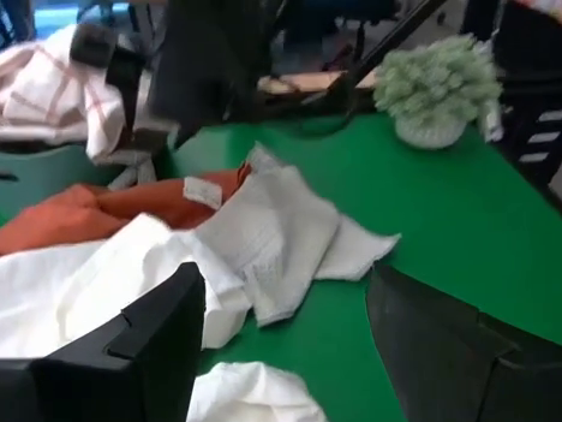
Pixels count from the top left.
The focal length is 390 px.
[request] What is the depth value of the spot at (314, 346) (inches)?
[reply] 13.2 in
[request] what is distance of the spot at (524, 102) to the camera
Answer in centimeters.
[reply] 68.6 cm
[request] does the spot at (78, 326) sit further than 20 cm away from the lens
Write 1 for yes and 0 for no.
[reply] 1
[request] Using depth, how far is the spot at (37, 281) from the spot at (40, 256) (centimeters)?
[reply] 2.2 cm
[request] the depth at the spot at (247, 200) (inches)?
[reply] 17.0 in
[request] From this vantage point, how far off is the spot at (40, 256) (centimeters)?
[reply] 31.5 cm
